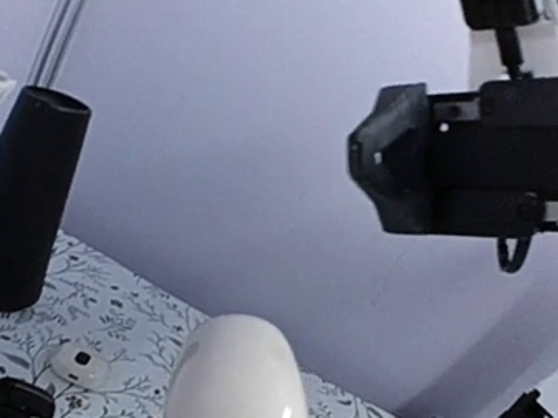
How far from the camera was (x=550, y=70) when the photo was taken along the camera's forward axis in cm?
23.5

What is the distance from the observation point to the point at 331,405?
0.647m

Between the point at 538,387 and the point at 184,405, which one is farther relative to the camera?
the point at 538,387

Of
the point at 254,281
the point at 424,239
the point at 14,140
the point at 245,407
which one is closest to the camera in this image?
the point at 245,407

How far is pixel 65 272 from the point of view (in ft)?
2.132

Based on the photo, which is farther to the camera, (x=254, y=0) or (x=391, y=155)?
(x=254, y=0)

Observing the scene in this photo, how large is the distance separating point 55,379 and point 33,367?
0.023 m

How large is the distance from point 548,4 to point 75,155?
419 millimetres

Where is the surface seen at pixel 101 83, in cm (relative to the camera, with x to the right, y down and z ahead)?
(-25.8, -18.6, 78.9)

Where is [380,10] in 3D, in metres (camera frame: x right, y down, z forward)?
(0.132, -0.254, 0.692)

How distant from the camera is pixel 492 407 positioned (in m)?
0.721

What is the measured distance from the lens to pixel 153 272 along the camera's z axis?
0.805m

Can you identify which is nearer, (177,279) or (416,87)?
(416,87)

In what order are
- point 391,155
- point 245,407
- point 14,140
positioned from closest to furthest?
point 245,407 < point 391,155 < point 14,140

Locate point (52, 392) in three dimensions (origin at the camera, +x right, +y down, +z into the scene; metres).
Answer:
(-0.192, 0.156, 0.437)

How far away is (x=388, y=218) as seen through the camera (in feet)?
0.759

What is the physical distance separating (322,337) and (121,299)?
0.278 m

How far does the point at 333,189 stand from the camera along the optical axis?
0.734 metres

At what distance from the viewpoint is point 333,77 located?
716 mm

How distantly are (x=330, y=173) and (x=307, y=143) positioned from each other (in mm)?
49

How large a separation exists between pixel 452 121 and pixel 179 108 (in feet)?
1.869

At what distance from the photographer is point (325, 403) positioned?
0.645m

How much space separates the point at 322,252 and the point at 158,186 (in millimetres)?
248
